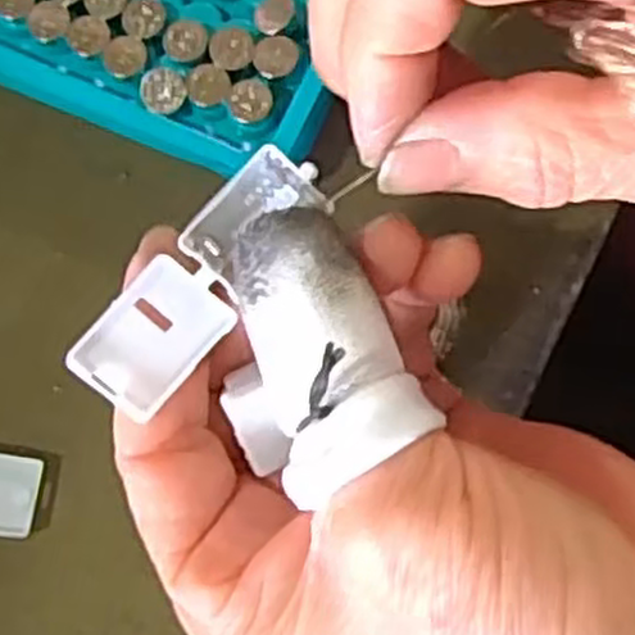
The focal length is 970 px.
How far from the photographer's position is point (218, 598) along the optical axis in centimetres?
17.5

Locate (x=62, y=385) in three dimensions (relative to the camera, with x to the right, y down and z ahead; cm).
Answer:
(-6.7, 1.8, 25.4)

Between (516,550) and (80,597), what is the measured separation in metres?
0.133

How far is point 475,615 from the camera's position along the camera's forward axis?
0.499 ft

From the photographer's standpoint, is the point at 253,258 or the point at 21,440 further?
the point at 21,440

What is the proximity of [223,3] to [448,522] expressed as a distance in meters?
0.160

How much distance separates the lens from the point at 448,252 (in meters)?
0.184

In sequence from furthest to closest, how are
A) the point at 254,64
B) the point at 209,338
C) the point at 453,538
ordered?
the point at 254,64
the point at 209,338
the point at 453,538

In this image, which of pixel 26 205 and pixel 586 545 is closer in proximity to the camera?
pixel 586 545

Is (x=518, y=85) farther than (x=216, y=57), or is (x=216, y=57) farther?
(x=216, y=57)

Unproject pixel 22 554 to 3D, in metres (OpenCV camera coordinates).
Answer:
(-0.075, 0.060, 0.246)

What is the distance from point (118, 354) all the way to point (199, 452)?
2.5 centimetres

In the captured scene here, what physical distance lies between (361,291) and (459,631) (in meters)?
0.058

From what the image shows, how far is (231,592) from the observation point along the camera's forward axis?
0.573 ft

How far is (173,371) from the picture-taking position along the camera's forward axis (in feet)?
0.599

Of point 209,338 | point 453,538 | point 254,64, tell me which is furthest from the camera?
point 254,64

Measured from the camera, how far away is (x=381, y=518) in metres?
0.154

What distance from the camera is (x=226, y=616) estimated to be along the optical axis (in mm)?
176

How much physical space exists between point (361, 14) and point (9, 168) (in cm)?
14.8

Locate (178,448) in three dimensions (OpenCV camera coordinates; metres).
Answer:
(-0.027, 0.025, 0.186)

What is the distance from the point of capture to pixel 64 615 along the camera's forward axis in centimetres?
24.4

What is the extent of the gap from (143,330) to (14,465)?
87 mm

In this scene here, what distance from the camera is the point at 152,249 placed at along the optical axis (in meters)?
0.179
